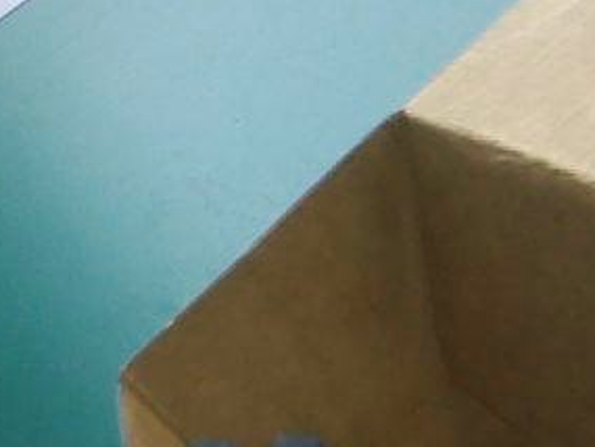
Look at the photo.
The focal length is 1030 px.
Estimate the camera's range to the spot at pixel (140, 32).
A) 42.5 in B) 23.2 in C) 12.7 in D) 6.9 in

B

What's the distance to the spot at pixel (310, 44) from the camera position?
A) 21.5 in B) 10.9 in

A

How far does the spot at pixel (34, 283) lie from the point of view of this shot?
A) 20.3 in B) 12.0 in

A

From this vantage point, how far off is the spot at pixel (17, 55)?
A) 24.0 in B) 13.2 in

A

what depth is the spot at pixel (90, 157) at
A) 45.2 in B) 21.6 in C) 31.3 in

B

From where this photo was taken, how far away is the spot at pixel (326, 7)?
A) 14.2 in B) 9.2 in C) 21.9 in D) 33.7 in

C

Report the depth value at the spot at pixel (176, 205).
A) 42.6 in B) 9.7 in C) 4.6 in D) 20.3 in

D

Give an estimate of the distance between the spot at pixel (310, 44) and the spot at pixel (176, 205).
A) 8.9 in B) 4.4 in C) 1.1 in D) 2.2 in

B

